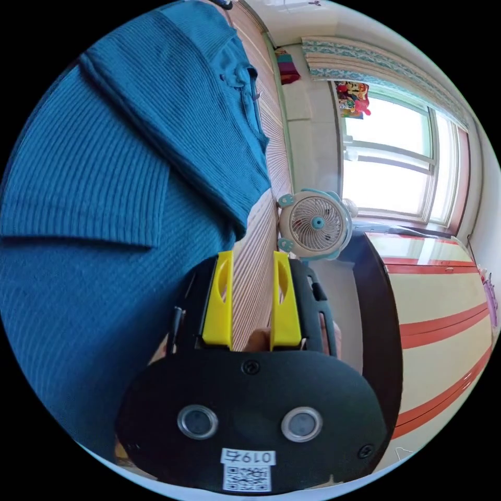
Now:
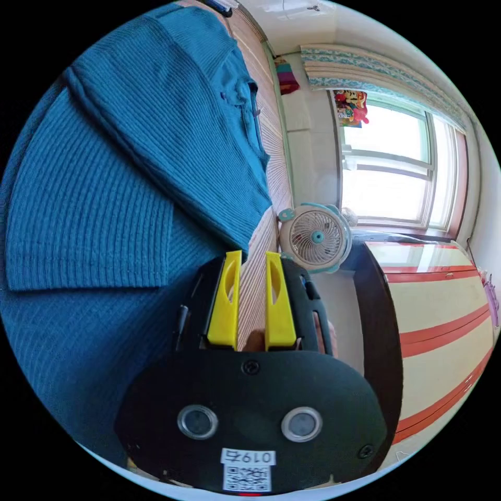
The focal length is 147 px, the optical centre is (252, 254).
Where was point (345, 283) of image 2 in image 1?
[345, 274]
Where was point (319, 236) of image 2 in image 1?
[319, 222]
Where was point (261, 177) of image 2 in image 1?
[260, 157]
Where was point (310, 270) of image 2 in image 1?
[310, 256]
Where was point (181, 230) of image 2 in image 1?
[177, 195]
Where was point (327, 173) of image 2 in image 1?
[328, 162]
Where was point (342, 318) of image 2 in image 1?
[341, 309]
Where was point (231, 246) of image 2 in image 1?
[229, 216]
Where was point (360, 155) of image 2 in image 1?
[362, 147]
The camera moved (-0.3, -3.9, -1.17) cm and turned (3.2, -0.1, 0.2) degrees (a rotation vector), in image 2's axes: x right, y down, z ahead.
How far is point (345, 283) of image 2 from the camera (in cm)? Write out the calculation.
Same point in image 1: (345, 274)
Lens distortion: too large to triangulate
Depth by eye ≈ 219.7 cm
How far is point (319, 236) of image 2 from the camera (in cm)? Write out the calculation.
Same point in image 1: (319, 222)
Lens distortion: small
Without the rotation = (319, 222) rotated by (-3.2, 0.1, -0.2) degrees = (319, 230)
Shift in y = 230 - 236 = -6 px, too small to triangulate
Depth by eye ≈ 84.3 cm
